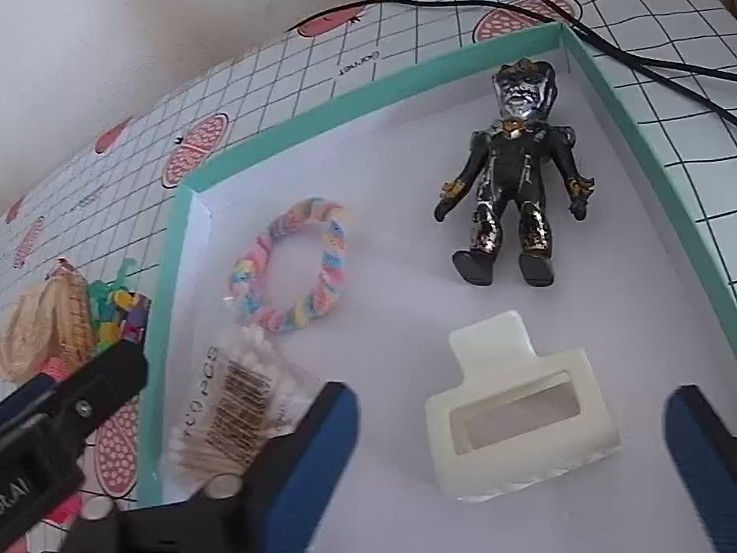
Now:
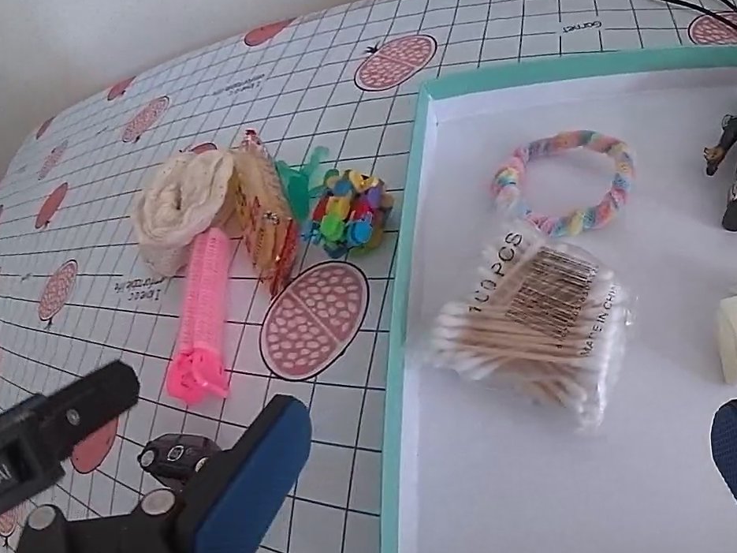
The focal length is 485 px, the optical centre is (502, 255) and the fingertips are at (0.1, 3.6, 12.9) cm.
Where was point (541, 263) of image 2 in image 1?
[231, 379]
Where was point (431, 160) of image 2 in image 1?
[197, 260]
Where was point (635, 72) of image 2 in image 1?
[388, 105]
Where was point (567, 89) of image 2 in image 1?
[322, 145]
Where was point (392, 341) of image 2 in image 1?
[143, 467]
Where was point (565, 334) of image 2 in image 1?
[247, 460]
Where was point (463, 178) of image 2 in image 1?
[219, 275]
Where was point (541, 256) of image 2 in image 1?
[230, 372]
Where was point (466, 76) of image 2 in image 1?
[228, 157]
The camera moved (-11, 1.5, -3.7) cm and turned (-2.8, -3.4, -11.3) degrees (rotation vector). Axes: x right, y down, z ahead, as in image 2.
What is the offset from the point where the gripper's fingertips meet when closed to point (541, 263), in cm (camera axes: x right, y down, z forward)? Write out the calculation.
In image 1: (231, 379)
Lens distortion: too large to triangulate
Depth by eye ~ 19.4 cm
Right of the camera = (x - centre x) * depth / focal length = (541 - 502) * 19.4 / 485 = 1.6 cm
Down from the camera = (y - centre y) * depth / focal length = (263 - 255) * 19.4 / 485 = 0.3 cm
From the fingertips = (right, down, depth) - fingertips = (1.6, 0.3, 19.4) - (0.1, 3.6, 12.9) = (1.5, -3.3, 6.5) cm
Would closing now pinch that exact spot? no
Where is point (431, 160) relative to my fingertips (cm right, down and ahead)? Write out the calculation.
In image 1: (197, 260)
Lens distortion: too large to triangulate
Depth by eye ~ 27.4 cm
Right of the camera ~ -4.1 cm
Down from the camera ~ -5.5 cm
From the fingertips = (right, down, depth) - fingertips = (-4.1, -5.5, 27.4) - (0.1, 3.6, 12.9) = (-4.2, -9.1, 14.5) cm
Would closing now pinch that exact spot? no
